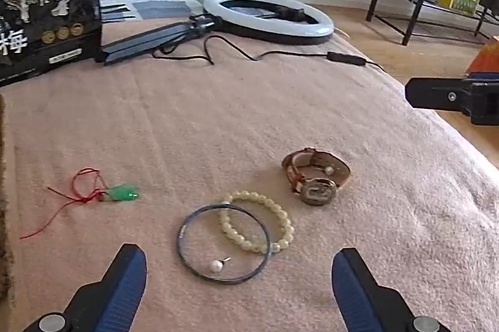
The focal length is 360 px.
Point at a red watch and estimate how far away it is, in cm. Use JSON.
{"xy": [304, 175], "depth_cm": 34.3}
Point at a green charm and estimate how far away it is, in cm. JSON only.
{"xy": [125, 190], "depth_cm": 29.5}
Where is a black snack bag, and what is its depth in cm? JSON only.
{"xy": [1, 24], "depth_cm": 34.8}
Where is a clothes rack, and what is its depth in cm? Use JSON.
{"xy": [487, 13], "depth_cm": 197.8}
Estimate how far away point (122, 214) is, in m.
0.28
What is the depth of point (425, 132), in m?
0.44
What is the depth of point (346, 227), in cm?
30.3
